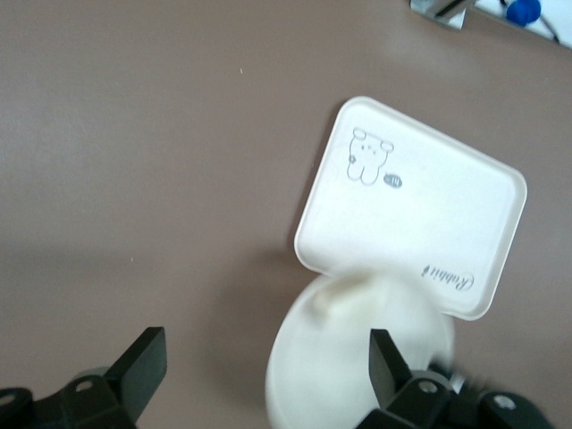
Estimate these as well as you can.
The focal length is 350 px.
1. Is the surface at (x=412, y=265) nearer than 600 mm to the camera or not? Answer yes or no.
yes
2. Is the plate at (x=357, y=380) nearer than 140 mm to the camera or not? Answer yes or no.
no
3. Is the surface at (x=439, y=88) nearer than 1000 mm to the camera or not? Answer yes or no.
yes
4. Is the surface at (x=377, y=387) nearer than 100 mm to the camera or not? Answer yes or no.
no
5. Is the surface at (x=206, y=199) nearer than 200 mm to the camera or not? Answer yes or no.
no
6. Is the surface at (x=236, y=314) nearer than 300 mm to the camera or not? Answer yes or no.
no
